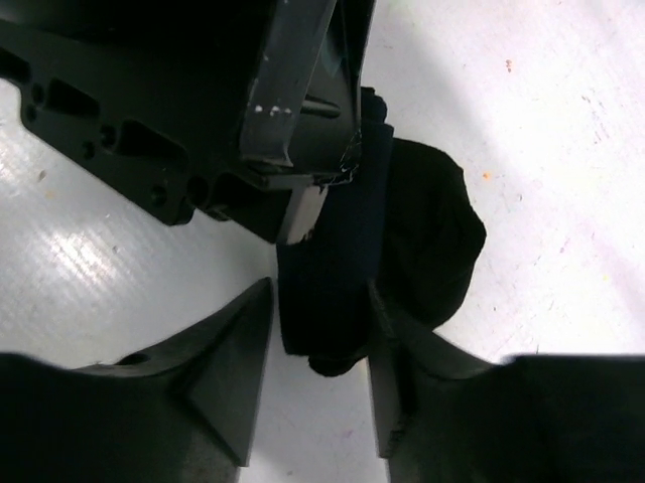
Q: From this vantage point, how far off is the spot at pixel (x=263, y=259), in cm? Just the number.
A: 16.5
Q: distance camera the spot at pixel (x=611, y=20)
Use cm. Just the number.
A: 20.9
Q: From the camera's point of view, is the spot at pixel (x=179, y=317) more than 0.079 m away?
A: yep
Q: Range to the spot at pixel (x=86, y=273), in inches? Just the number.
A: 5.8
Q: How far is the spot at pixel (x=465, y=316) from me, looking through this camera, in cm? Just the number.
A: 18.9
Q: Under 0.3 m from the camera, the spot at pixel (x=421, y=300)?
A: yep
